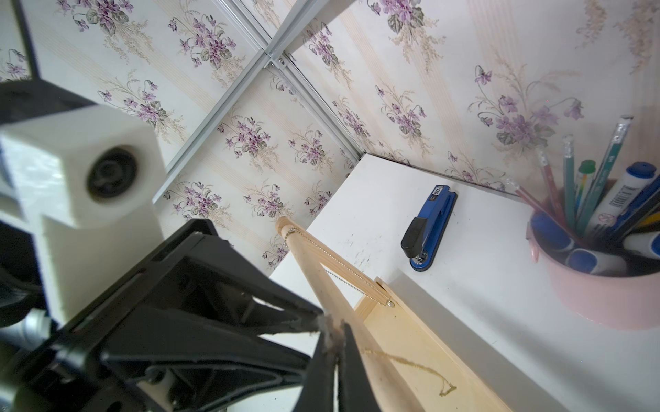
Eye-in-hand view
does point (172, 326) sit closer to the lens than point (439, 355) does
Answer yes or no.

yes

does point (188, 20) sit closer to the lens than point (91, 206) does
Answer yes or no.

no

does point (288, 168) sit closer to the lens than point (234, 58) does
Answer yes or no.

no

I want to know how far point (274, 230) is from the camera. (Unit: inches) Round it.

Roughly 32 inches.

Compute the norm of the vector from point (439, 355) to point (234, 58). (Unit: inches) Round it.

Looks like 29 inches.

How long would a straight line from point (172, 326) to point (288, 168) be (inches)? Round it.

27 inches

